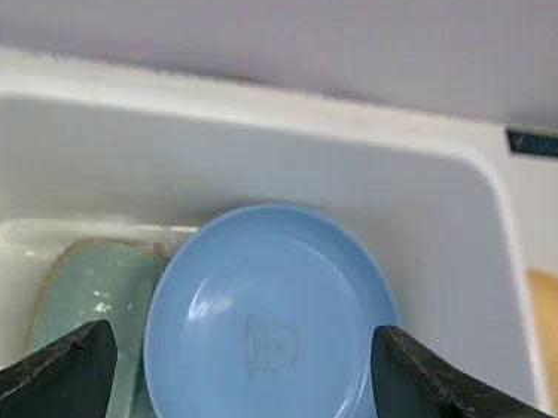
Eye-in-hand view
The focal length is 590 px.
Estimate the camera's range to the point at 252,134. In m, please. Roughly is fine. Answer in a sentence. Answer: The point at 252,134 sits 0.32 meters from the camera.
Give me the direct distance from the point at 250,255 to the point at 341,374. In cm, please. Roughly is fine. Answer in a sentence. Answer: The vector from the point at 250,255 to the point at 341,374 has a length of 11 centimeters.
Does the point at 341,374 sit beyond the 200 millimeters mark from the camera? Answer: yes
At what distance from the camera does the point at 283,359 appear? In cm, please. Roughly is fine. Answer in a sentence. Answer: The depth of the point at 283,359 is 39 centimeters.
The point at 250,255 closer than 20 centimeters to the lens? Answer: no
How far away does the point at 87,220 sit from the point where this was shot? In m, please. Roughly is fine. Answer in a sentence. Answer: In this image, the depth of the point at 87,220 is roughly 0.40 meters.
